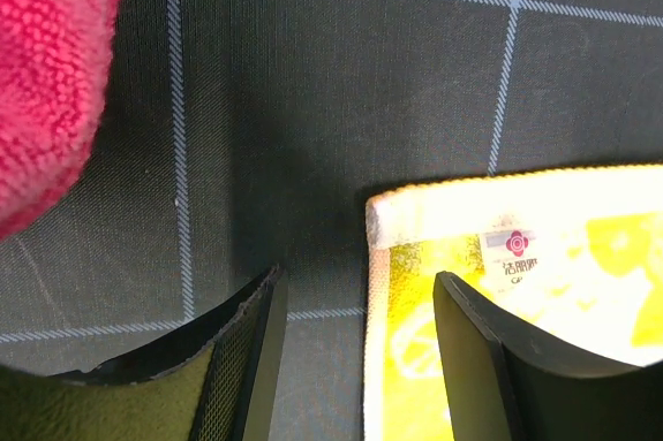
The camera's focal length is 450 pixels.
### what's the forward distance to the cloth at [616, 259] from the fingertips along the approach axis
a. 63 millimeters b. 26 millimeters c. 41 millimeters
b

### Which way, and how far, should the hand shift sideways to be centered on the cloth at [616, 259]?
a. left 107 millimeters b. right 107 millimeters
b

